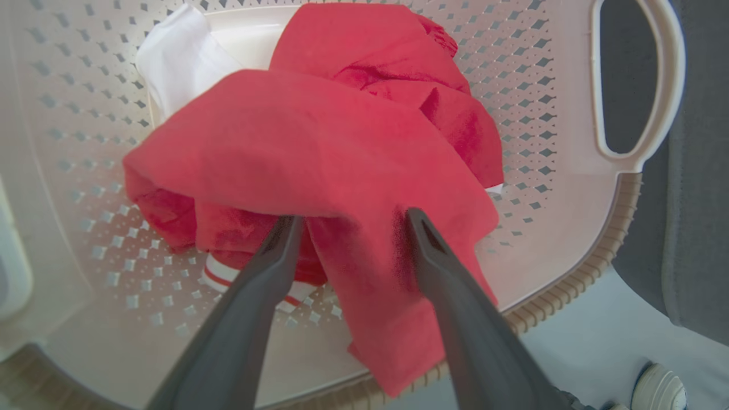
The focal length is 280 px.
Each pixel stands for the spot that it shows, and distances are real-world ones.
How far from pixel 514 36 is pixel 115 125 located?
10.46 inches

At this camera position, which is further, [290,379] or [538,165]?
[538,165]

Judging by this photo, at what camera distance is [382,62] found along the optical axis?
0.18 meters

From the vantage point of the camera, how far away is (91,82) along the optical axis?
13.6 cm

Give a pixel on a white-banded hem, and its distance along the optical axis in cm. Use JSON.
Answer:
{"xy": [219, 273], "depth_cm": 13.8}

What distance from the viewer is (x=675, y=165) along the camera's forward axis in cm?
23.5

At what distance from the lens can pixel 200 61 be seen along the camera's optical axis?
209 millimetres

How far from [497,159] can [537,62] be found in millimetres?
72

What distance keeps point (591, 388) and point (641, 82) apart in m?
0.48

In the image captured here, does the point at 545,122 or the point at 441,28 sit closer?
the point at 545,122

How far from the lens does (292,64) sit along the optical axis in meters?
0.18

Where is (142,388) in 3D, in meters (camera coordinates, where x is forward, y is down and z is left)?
(0.096, 0.070, 0.081)

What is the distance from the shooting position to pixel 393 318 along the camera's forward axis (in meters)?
0.10

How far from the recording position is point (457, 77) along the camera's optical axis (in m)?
0.21

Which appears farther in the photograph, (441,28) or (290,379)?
(441,28)

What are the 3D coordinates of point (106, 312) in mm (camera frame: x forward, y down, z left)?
(108, 47, 105)

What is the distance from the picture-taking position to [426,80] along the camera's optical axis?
193mm

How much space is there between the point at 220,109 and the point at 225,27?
14.1 centimetres
